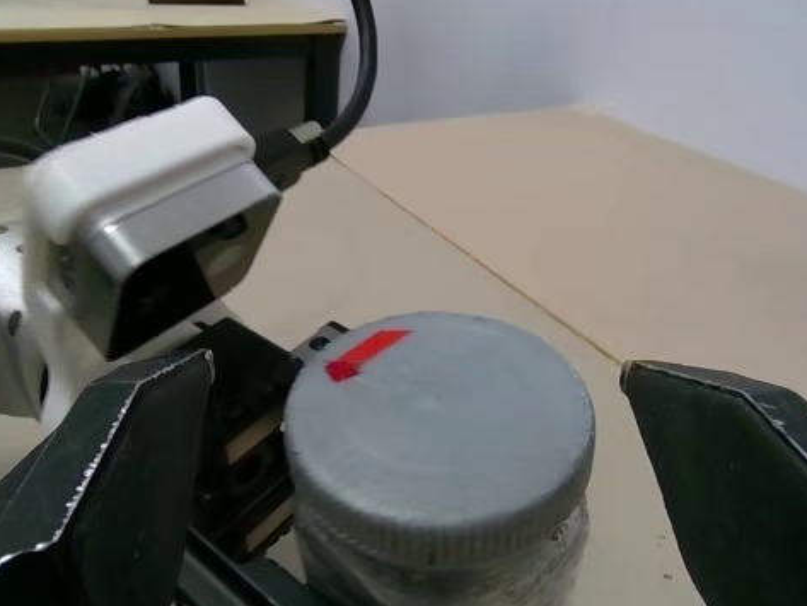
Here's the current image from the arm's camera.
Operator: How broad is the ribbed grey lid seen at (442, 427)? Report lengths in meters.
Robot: 0.047 meters
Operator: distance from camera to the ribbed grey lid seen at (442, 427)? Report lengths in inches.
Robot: 4.1 inches
